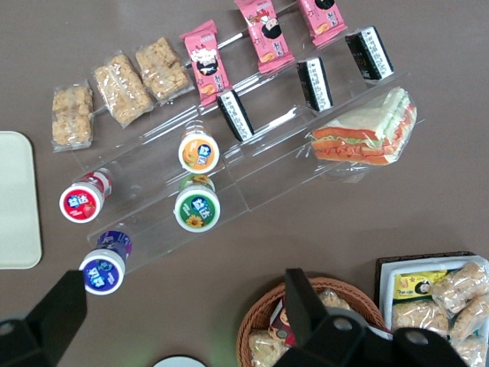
Query: What's the remaining forward stroke to the green gum located at <196, 208>? Give it in cm. A rough figure will do.
Result: 25cm
